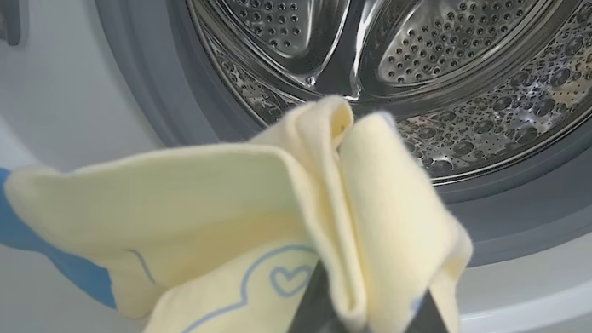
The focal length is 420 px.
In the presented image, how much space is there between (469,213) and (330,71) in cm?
24.6

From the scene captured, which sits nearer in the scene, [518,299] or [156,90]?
[156,90]

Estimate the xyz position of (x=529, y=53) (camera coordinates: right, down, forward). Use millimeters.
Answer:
(248, -121, 411)

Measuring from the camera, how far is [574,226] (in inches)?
8.86

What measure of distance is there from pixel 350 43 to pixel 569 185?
0.269m

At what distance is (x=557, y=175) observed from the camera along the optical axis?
24.7cm

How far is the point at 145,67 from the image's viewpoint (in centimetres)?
16.4

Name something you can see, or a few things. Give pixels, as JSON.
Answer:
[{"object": "yellow garment", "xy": [215, 218]}]

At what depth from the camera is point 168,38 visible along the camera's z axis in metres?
0.156

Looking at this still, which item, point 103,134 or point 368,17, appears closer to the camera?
point 103,134

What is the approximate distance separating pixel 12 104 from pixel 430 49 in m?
0.367

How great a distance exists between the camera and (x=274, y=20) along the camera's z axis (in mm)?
439

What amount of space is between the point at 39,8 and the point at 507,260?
26.2 centimetres

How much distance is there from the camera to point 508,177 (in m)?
0.267

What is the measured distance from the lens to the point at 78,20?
0.154 m

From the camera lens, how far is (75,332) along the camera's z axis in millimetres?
284

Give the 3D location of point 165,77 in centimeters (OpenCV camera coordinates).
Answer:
(-4.9, -3.4, 16.8)
